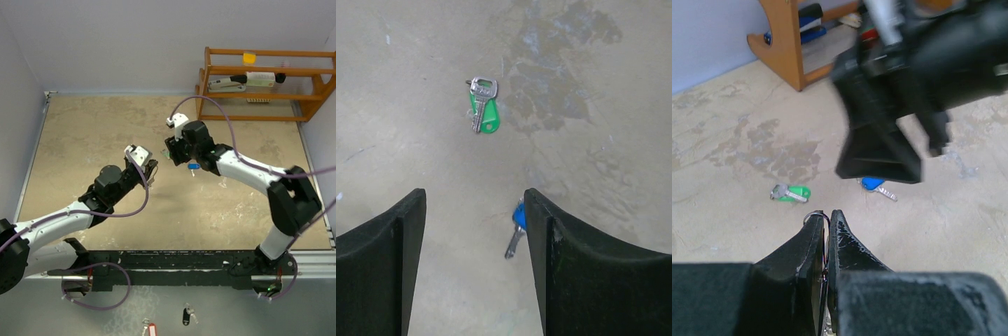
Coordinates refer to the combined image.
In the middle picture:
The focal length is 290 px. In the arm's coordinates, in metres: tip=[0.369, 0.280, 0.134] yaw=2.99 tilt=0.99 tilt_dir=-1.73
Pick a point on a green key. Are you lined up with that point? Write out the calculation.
Green key: at (486, 110)
Where the gripper would land, going straight down: (476, 193)
Offset right in the image ≈ 0.009 m
Offset up in the image ≈ 0.078 m
Image right, in the arm's axes = (cos(yaw), sin(yaw)) = (cos(2.99), sin(2.99)) = (-0.989, 0.151)
Image up, in the arm's axes = (-sin(yaw), cos(yaw)) = (-0.151, -0.989)
Move = offset right × image right + offset up × image up = 0.009 × (-0.989, 0.151) + 0.078 × (-0.151, -0.989) = (-0.021, -0.076) m
Goal = tip + move = (0.369, 0.280) + (-0.021, -0.076) = (0.348, 0.204) m
Length of the move = √((-0.021)² + (-0.076)²) = 0.079 m
Lined up (within 0.02 m)? 0.079 ≥ 0.02, so no
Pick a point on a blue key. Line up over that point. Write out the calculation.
Blue key: at (517, 219)
Where the gripper would land, going straight down: (476, 193)
Offset right in the image ≈ 0.037 m
Offset up in the image ≈ -0.025 m
Image right, in the arm's axes = (cos(yaw), sin(yaw)) = (cos(2.99), sin(2.99)) = (-0.989, 0.151)
Image up, in the arm's axes = (-sin(yaw), cos(yaw)) = (-0.151, -0.989)
Move = offset right × image right + offset up × image up = 0.037 × (-0.989, 0.151) + (-0.025) × (-0.151, -0.989) = (-0.033, 0.030) m
Goal = tip + move = (0.369, 0.280) + (-0.033, 0.030) = (0.336, 0.310) m
Length of the move = √((-0.033)² + 0.030²) = 0.045 m
Already lined up (within 0.02 m)? 0.045 ≥ 0.02, so no
